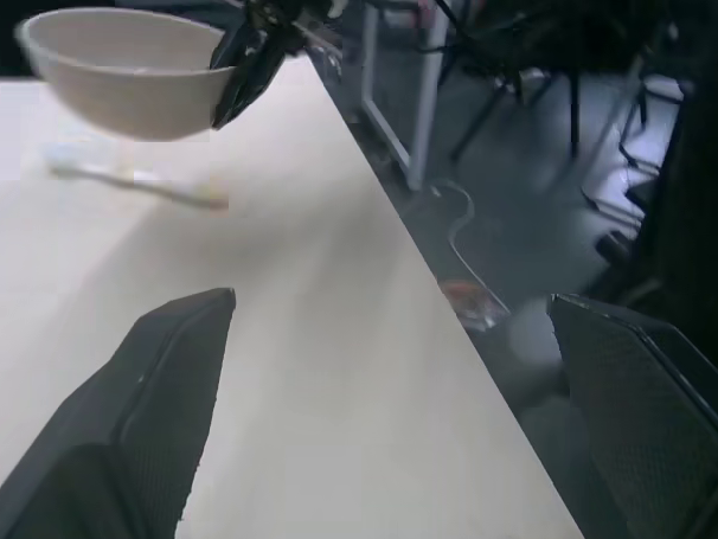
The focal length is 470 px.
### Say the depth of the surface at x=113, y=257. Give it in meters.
0.369 meters

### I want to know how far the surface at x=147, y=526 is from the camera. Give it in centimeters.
6.3 centimeters

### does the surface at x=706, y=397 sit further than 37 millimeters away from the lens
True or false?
true

